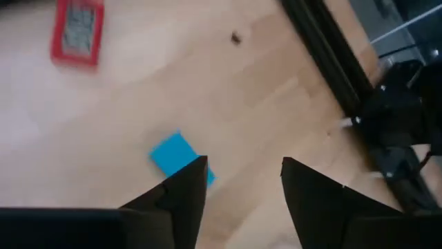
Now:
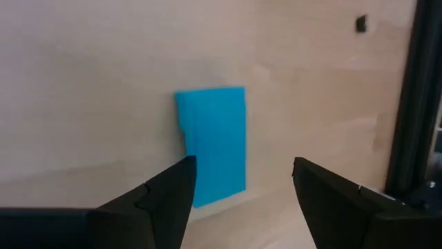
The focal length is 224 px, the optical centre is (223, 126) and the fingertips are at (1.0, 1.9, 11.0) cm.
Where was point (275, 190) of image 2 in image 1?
[245, 166]
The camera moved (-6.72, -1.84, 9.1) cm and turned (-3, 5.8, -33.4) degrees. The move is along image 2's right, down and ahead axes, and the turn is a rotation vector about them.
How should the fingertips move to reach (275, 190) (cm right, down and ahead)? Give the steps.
Match in image 1: (245, 166)
Lens distortion: small
Corrected for the turn = (245, 166) rotated by (3, -5.8, 33.4) degrees = (201, 154)
Disparity in x = 201 − 275 = -74 px
Pixels from centre = 201 − 223 = -22 px
Depth = (focal length × move right − pixels from centre × move ahead) / disparity = (224 × (-6.72) − (-22) × 9.1) / (-74) = (-1505.28 − (-200.2)) / (-74) = -1305.08 / (-74) = 17.6 cm
Right of the camera = (x − centre x) × depth / focal length = (275 − 223) × 17.6 / 224 = 4.1 cm
Down from the camera = (y − centre y) × depth / focal length = (190 − 126) × 17.6 / 224 = 5.0 cm
Offset = (right, down, depth) − fingertips = (4.1, 5.0, 17.6) − (1.0, 1.9, 11.0) = (3.1, 3.1, 6.6) cm
Is that point where the fingertips would close? no
